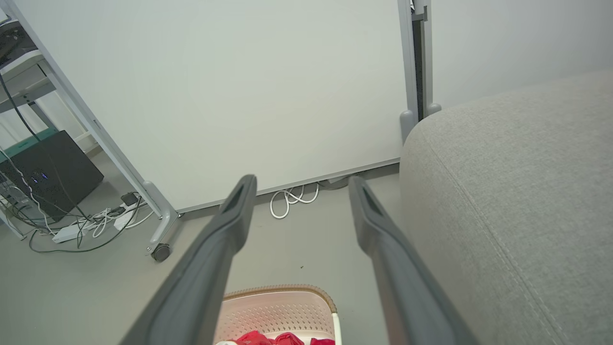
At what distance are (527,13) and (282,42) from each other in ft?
2.020

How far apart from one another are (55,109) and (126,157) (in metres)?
1.802

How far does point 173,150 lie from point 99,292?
0.592 metres

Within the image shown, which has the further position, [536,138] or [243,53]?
[243,53]

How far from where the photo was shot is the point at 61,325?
732 millimetres

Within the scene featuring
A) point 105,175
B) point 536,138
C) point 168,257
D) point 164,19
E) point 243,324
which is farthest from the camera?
point 105,175

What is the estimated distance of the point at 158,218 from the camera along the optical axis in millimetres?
1103

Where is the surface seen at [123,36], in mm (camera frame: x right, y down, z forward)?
(-485, -360, 602)

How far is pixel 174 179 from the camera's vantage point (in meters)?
0.872

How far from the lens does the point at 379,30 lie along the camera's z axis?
0.587 m

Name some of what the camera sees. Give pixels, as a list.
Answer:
- clothing [273,339]

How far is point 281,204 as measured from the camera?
91.0cm

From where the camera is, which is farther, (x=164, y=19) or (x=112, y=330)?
(x=112, y=330)

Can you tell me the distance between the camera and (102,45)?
61.4cm

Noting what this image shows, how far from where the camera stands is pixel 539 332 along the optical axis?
161 millimetres

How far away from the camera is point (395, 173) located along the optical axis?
2.806 ft

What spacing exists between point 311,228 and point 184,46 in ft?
2.110

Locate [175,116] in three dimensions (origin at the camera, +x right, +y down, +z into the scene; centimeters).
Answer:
(-40.7, -17.3, 72.9)
